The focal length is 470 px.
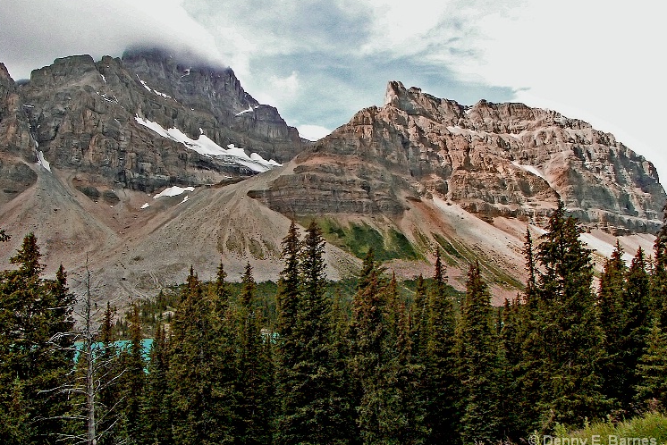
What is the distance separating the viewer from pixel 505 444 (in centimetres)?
2808

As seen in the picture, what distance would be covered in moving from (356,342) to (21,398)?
1623 cm

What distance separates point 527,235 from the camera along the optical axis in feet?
114

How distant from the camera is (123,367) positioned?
113 ft

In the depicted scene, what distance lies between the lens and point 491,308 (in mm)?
33044

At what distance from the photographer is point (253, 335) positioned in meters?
34.0

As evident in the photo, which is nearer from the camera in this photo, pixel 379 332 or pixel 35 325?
pixel 35 325

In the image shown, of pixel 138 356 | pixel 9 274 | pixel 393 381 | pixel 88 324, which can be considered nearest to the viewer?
pixel 88 324

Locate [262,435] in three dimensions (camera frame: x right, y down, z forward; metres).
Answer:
(-4.89, 14.70, 32.84)

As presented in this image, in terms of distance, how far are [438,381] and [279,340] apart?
1330 centimetres

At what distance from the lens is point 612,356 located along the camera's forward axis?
88.1 ft

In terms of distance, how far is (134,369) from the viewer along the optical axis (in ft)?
123

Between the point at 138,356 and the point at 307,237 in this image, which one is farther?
the point at 138,356

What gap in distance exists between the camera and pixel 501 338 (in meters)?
37.2

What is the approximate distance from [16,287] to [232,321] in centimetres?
1554

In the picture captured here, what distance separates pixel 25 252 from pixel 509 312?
127 ft

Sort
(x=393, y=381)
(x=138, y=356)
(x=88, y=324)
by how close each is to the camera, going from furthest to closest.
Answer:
(x=138, y=356)
(x=393, y=381)
(x=88, y=324)

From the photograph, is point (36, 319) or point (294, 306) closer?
point (36, 319)

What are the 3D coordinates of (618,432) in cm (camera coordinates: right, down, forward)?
(555, 411, 927)

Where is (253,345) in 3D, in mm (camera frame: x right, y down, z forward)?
(-5594, 8618, 33319)

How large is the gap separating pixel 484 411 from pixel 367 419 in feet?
28.6

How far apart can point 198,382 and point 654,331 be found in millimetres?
25076

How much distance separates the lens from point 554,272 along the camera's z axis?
25.5 meters
